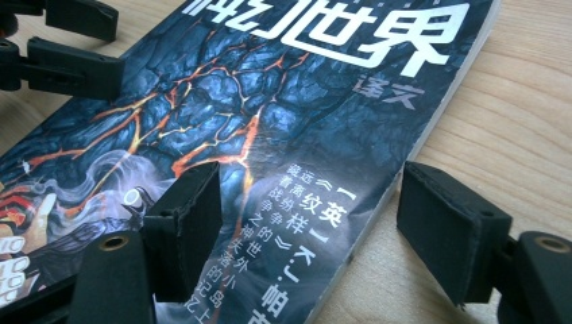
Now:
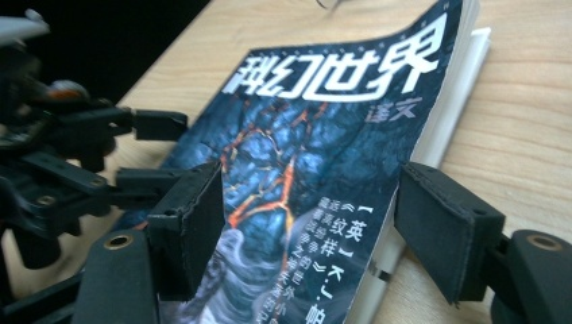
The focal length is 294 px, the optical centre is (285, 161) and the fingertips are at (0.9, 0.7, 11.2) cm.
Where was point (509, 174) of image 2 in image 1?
[482, 169]
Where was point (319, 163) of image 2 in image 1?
[291, 121]
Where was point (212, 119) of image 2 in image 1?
[165, 42]
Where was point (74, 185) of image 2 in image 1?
out of view
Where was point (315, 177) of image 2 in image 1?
[284, 137]
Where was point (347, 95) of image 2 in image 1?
[334, 51]
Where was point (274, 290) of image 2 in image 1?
[222, 259]
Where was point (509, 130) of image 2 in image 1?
[489, 124]
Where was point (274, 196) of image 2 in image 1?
[232, 148]
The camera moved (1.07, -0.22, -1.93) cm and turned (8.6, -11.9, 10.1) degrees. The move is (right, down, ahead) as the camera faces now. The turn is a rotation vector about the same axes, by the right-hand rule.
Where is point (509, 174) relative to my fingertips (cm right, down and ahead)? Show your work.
In image 1: (482, 169)
Lens distortion: small
With the camera's turn undone = (482, 169) rotated by (-8.6, 11.9, -10.1) degrees = (590, 171)
Shift in x = 590 − 509 = 81 px
Pixels from centre = 590 − 285 = 305 px
Depth = (focal length × move right − pixels from centre × move ahead) ÷ shift = (294 × 1.07 − 305 × (-1.93)) ÷ 81 = (314.58 − (-588.65)) ÷ 81 = 903.23 ÷ 81 = 11.2 cm
Right of the camera = (x − centre x) × depth ÷ focal length = (509 − 285) × 11.2 ÷ 294 = 8.5 cm
Down from the camera = (y − centre y) × depth ÷ focal length = (174 − 161) × 11.2 ÷ 294 = 0.5 cm
Offset = (right, down, depth) − fingertips = (8.5, 0.5, 11.2) − (0.9, 0.7, 11.2) = (7.6, -0.2, 0.0) cm
Would closing now pinch that exact spot? no
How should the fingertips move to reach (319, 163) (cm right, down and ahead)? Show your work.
In image 1: (291, 121)
Lens distortion: small
With the camera's turn undone = (291, 121) rotated by (-8.6, 11.9, -10.1) degrees = (349, 159)
Shift in x = 349 − 319 = 30 px
Pixels from centre = 349 − 285 = 64 px
Depth = (focal length × move right − pixels from centre × move ahead) ÷ shift = (294 × 1.07 − 64 × (-1.93)) ÷ 30 = (314.58 − (-123.52)) ÷ 30 = 438.1 ÷ 30 = 14.6 cm
Right of the camera = (x − centre x) × depth ÷ focal length = (319 − 285) × 14.6 ÷ 294 = 1.7 cm
Down from the camera = (y − centre y) × depth ÷ focal length = (163 − 161) × 14.6 ÷ 294 = 0.1 cm
Offset = (right, down, depth) − fingertips = (1.7, 0.1, 14.6) − (0.9, 0.7, 11.2) = (0.8, -0.6, 3.4) cm
Would closing now pinch that exact spot? no
